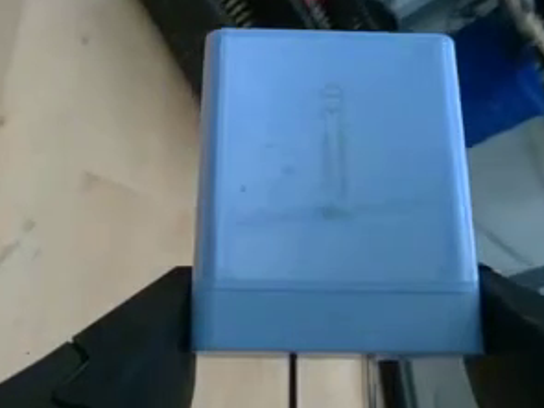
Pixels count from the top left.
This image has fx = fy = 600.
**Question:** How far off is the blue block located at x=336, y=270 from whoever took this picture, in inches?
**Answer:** 3.6

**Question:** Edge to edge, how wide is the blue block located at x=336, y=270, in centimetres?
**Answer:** 4.3

